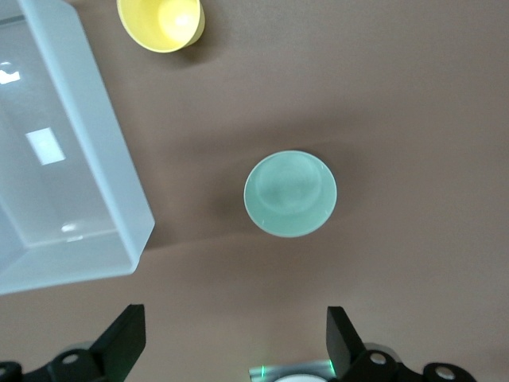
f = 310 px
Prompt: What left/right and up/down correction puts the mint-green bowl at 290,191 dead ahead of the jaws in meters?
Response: Right: 0.058 m, up: 0.042 m

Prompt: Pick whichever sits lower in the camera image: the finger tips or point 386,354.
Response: Point 386,354

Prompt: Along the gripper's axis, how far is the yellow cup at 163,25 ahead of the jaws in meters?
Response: 0.216 m

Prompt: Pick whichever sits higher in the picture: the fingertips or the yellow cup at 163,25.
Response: The yellow cup at 163,25

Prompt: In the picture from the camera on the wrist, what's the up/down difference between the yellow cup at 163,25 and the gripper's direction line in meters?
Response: Up: 0.242 m

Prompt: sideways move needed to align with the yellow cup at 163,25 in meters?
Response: Left: 0.100 m

